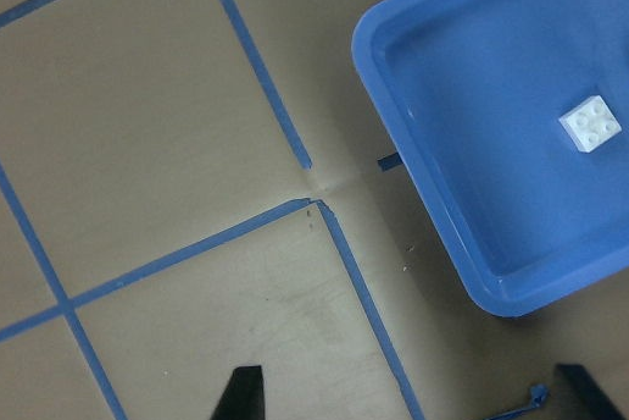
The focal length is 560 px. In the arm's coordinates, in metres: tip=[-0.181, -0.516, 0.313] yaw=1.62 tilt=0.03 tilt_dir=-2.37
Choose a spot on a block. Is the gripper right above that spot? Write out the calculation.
Block: at (589, 123)
Going straight down, the gripper lands at: (392, 212)
Error right in the image ≈ 0.159 m
Error up in the image ≈ 0.073 m
Image right, in the arm's axes = (cos(yaw), sin(yaw)) = (cos(1.62), sin(1.62)) = (-0.049, 0.999)
Image up, in the arm's axes = (-sin(yaw), cos(yaw)) = (-0.999, -0.049)
Move = error right × image right + error up × image up = 0.159 × (-0.049, 0.999) + 0.073 × (-0.999, -0.049) = (-0.081, 0.155) m
New position = tip + move = (-0.181, -0.516) + (-0.081, 0.155) = (-0.262, -0.361) m
Length of the move = √((-0.081)² + 0.155²) = 0.175 m
Lined up (within 0.02 m)? 0.175 ≥ 0.02, so no
